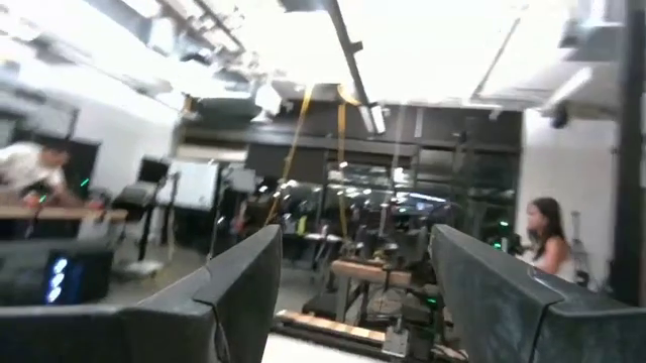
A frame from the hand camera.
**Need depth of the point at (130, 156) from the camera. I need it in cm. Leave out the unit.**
446.3

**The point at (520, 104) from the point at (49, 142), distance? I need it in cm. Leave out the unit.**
594.4

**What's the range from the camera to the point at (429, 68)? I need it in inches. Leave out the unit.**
160.2

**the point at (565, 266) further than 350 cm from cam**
no

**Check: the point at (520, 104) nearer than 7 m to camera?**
yes

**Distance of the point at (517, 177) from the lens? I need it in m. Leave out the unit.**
4.949

